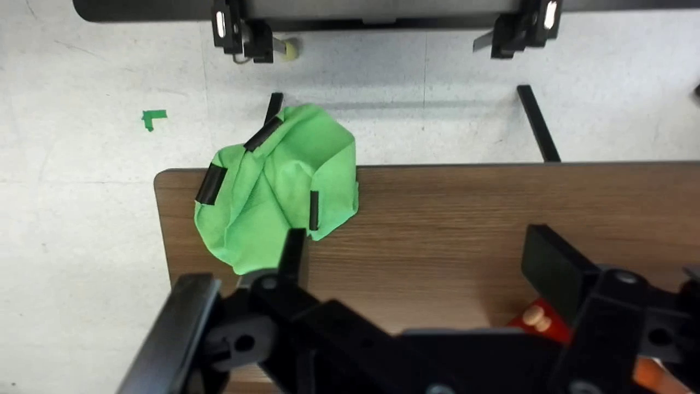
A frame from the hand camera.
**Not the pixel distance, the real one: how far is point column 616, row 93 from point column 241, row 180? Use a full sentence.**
The direct distance between point column 616, row 93 and point column 241, row 180 works out to 39.5 inches.

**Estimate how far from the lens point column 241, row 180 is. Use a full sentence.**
The camera is separated from point column 241, row 180 by 16.3 inches.

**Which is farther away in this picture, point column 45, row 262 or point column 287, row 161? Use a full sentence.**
From the camera's viewpoint, the farther of point column 45, row 262 and point column 287, row 161 is point column 45, row 262.

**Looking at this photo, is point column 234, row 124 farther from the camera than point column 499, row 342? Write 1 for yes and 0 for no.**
1

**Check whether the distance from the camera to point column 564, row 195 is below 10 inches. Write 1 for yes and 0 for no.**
0

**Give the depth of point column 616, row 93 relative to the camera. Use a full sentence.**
Point column 616, row 93 has a depth from the camera of 39.4 inches.

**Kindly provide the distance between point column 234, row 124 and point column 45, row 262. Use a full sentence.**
Measured point to point, point column 234, row 124 and point column 45, row 262 are 31.9 inches apart.

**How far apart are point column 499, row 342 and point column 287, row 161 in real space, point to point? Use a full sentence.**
The 3D distance between point column 499, row 342 and point column 287, row 161 comes to 13.7 inches.

